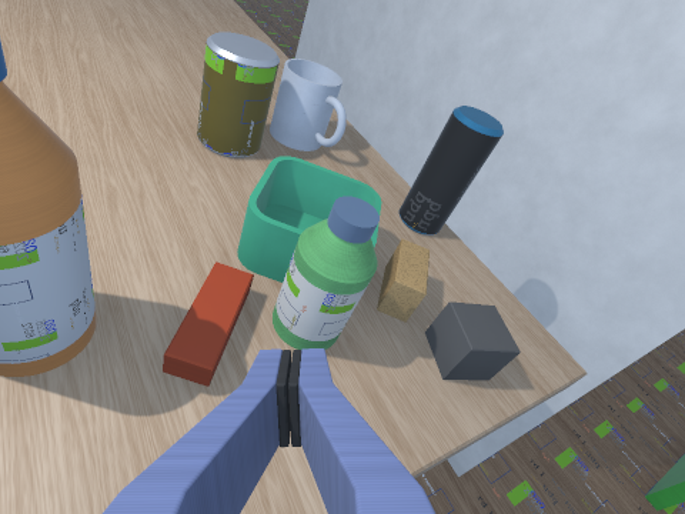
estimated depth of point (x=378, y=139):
40 inches.
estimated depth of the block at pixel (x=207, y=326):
10 inches.
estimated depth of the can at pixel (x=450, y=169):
16 inches.
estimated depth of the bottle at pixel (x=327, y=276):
10 inches.
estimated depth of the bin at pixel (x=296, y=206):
16 inches.
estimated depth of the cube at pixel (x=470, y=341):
12 inches.
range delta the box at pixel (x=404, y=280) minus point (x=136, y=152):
-3 inches.
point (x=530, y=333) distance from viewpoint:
16 inches.
